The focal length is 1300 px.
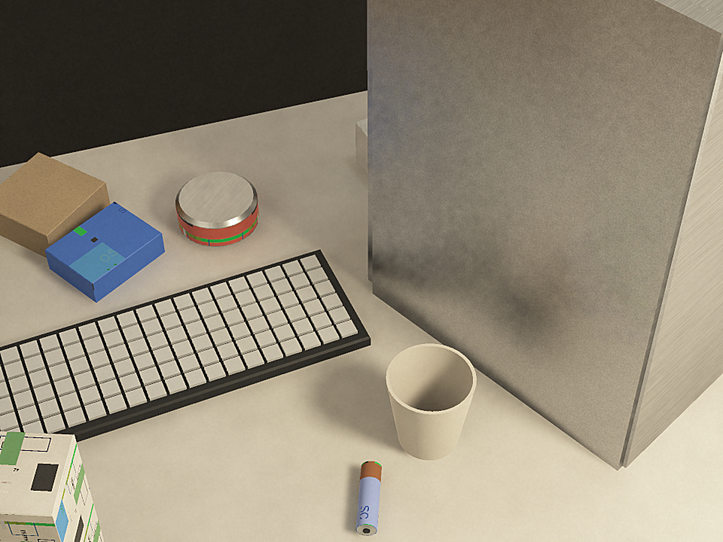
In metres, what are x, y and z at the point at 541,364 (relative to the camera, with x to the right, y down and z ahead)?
(0.159, 0.083, 1.146)

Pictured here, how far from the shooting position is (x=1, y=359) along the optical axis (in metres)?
1.22

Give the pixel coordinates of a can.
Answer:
(217, 208)

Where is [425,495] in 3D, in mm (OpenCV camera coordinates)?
(56, 196, 1133)

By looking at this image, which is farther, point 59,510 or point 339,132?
point 339,132

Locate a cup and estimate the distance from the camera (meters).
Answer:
(431, 391), 1.174 meters

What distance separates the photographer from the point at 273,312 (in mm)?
1262

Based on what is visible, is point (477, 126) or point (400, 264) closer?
point (477, 126)

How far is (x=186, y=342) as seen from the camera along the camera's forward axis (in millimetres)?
1232

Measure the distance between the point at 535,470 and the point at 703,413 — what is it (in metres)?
0.17

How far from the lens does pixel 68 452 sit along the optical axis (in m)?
0.92

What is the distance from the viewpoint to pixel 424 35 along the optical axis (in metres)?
1.02

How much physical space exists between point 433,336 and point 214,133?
38.5 cm

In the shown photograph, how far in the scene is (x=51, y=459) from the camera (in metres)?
0.92

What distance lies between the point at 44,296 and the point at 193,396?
0.21 m

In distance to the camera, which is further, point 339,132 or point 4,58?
point 4,58

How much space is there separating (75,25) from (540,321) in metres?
0.91

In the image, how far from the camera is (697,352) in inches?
44.26

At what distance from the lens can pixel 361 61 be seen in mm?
1938
